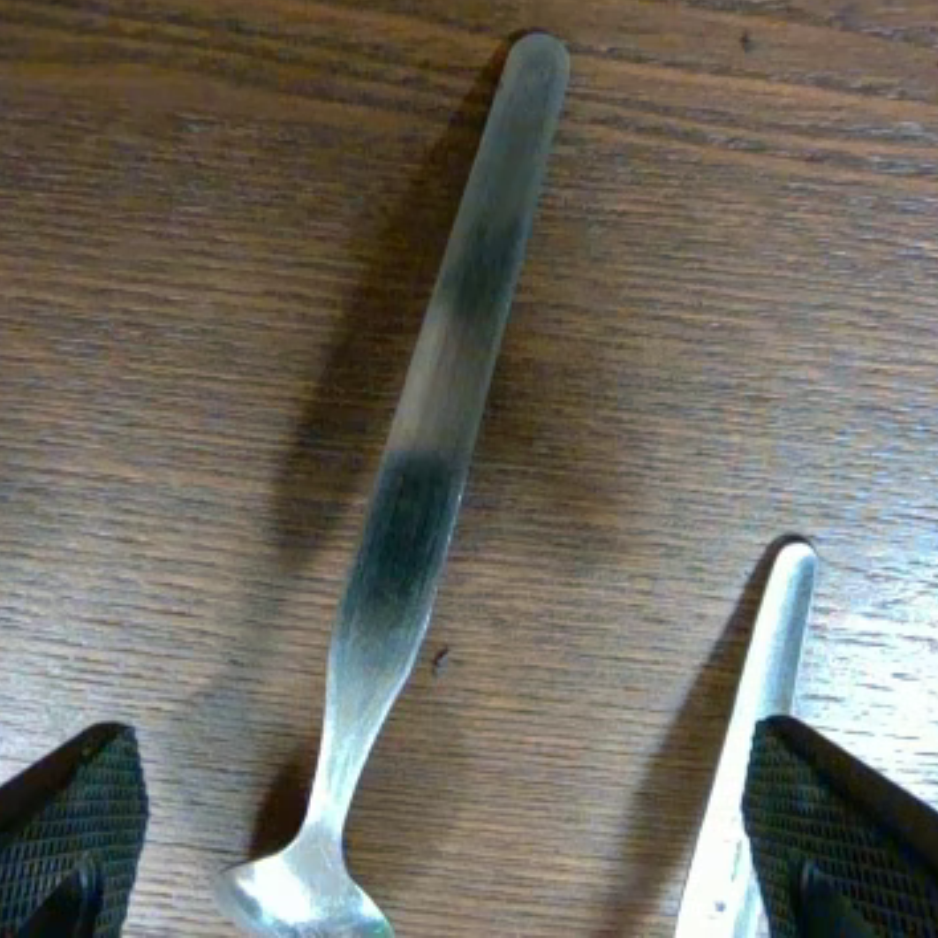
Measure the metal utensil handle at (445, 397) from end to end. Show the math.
Real size: about 9.8 cm
Endpoints: (323, 826), (548, 39)
Size in pixels = sqrt((548 - 323)^2 + (826 - 39)^2) = 819 px
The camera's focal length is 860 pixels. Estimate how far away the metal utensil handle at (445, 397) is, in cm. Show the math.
Depth = focal length * real size / size in pixels = 860 * 9.8 / 819 = 10.3 cm
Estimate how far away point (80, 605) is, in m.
0.12
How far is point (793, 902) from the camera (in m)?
0.08
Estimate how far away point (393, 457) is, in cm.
10.4
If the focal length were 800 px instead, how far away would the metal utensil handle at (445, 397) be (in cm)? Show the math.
Depth = focal length * real size / size in pixels = 800 * 9.8 / 819 = 9.6 cm
